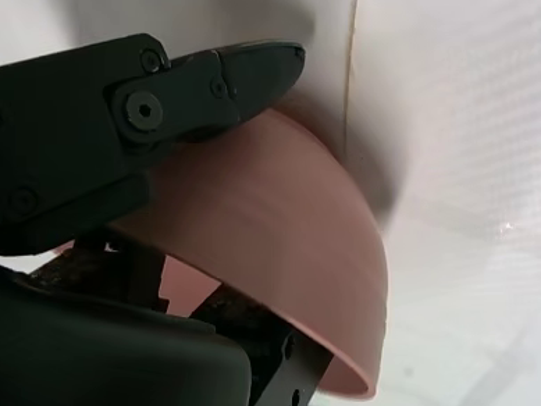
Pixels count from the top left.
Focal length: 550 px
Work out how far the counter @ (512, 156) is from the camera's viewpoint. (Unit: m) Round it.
About 0.14 meters.

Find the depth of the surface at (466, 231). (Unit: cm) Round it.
About 17 centimeters.

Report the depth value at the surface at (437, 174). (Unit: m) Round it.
About 0.16 meters.

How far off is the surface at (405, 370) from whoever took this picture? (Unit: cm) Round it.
About 27 centimeters.

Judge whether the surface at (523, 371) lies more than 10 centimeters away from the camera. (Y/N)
Y.

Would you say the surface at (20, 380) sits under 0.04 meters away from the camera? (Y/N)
N.

